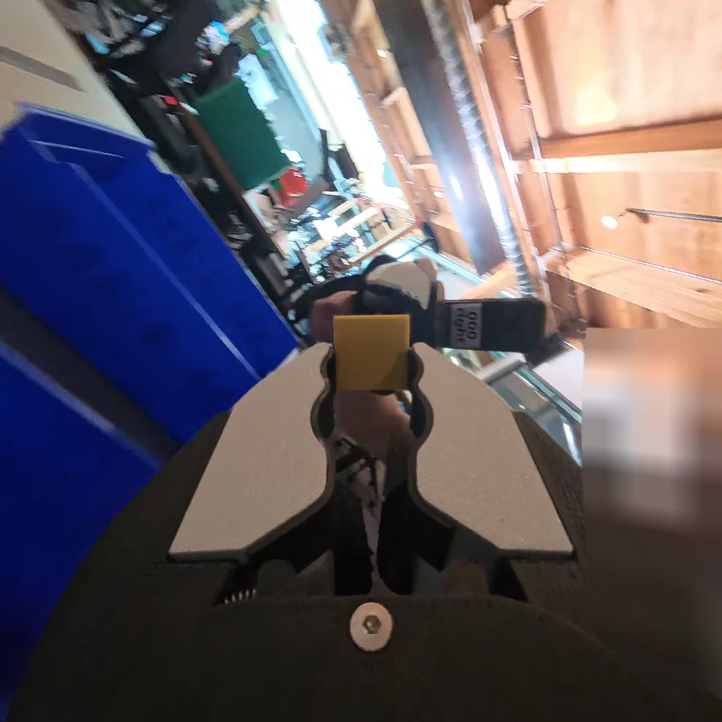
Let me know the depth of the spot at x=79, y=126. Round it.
0.28m
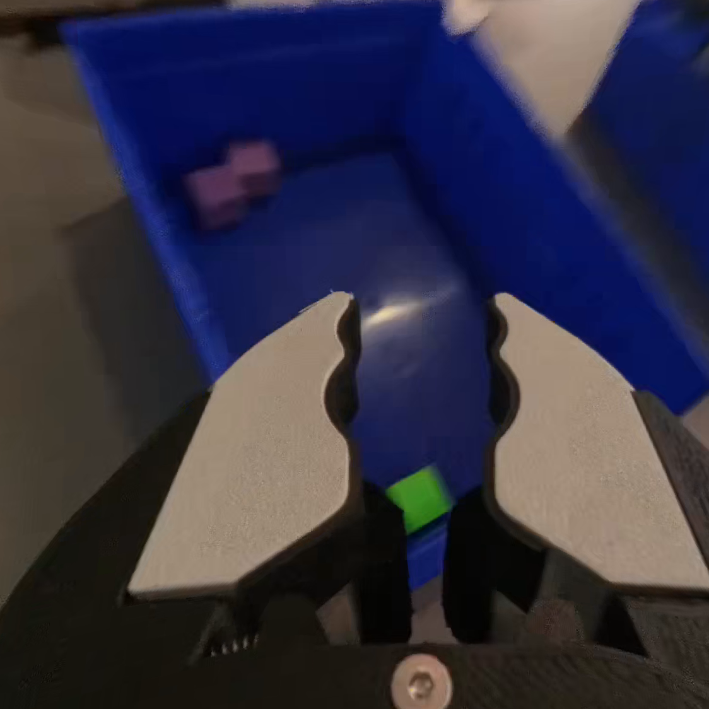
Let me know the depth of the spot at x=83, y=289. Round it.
0.31m
